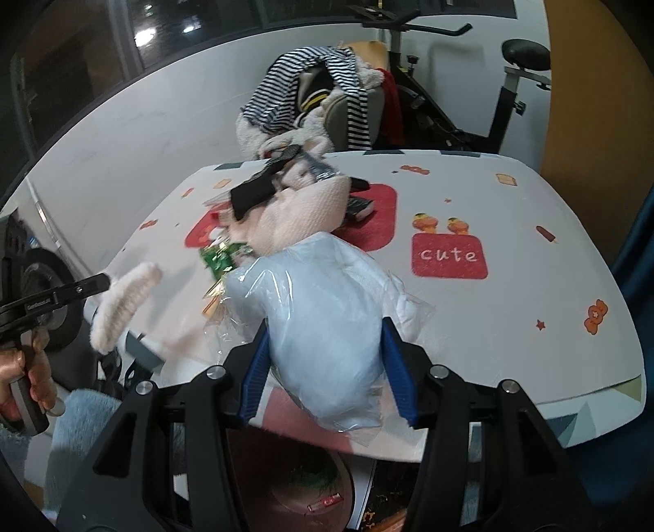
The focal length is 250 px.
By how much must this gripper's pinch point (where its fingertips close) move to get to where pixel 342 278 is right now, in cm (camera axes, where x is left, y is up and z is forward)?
(-0.6, 2.8, -0.4)

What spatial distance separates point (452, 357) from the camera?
0.195 metres

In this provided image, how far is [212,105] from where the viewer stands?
3.040 ft

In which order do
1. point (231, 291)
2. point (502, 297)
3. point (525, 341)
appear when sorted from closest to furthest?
point (231, 291) → point (525, 341) → point (502, 297)

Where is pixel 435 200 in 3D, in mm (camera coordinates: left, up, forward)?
(-170, 97, 364)

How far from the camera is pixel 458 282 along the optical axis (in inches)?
9.84

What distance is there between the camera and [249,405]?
6.7cm

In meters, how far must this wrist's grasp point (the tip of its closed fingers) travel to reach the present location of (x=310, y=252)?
0.043

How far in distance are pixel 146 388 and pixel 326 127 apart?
0.765 m

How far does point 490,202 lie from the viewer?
336mm

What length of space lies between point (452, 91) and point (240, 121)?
3.473 ft

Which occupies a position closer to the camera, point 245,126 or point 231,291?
point 231,291

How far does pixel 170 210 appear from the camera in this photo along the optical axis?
548 mm

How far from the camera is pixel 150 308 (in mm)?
317

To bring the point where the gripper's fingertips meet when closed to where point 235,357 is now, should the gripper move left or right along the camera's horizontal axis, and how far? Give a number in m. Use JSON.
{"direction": "left", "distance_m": 0.036}

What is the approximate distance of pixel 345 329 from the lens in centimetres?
10.9

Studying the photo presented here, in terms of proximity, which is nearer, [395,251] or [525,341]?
[525,341]

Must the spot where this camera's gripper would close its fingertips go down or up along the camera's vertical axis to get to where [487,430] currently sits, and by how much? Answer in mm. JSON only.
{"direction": "down", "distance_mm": 18}

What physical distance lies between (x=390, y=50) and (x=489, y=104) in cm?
52.6

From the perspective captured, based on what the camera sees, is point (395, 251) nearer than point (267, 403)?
No

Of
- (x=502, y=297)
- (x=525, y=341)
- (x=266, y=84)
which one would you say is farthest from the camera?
(x=266, y=84)

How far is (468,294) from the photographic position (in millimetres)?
236

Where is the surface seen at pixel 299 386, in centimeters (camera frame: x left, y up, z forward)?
(1.3, -5.5, 10.2)

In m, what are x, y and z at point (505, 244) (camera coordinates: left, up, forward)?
(-0.234, 0.023, 0.271)

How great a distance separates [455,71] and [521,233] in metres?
1.146

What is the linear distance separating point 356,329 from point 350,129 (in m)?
0.759

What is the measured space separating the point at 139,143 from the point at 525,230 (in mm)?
1373
